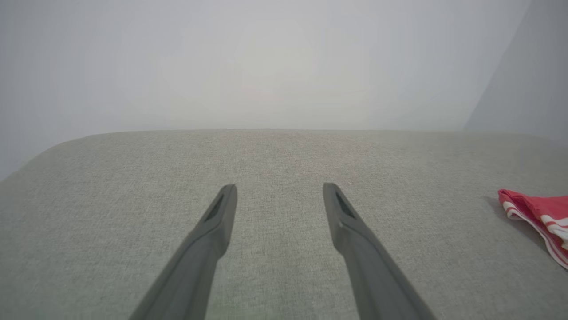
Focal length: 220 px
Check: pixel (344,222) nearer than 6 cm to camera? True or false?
false
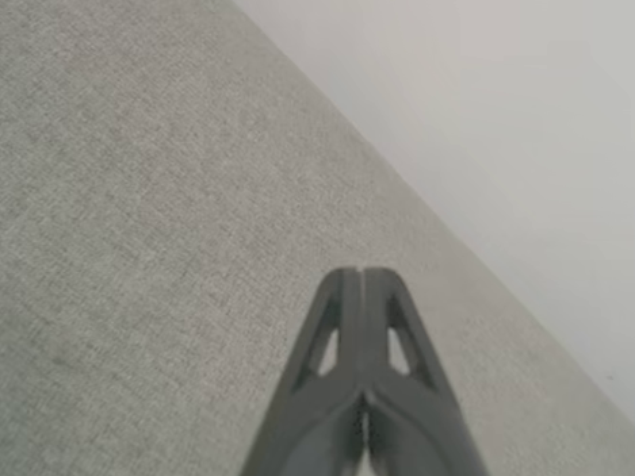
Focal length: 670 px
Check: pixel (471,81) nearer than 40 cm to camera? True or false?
false
